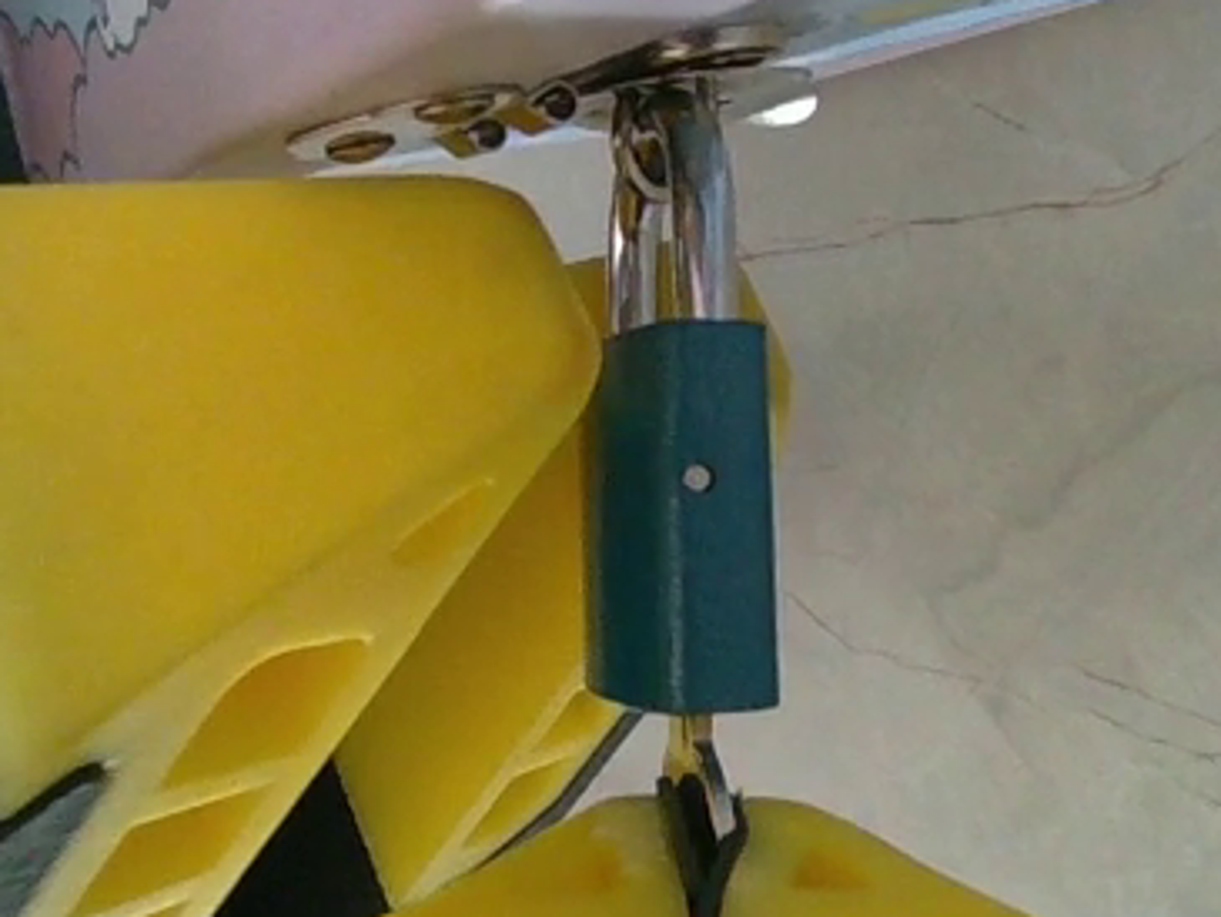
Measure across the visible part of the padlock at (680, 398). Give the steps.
True size ~ 1.1 cm
Edges: (597, 398), (767, 398)
Size in the image = 767 - 597 = 170 px
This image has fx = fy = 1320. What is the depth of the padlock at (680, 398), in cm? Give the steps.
Depth = focal length * true size / size in the image = 1320 * 1.1 / 170 = 8.5 cm
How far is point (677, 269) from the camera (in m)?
0.085
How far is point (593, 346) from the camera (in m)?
0.083
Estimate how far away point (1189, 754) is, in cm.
12.7
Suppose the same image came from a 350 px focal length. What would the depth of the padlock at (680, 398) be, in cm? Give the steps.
Depth = focal length * true size / size in the image = 350 * 1.1 / 170 = 2.3 cm
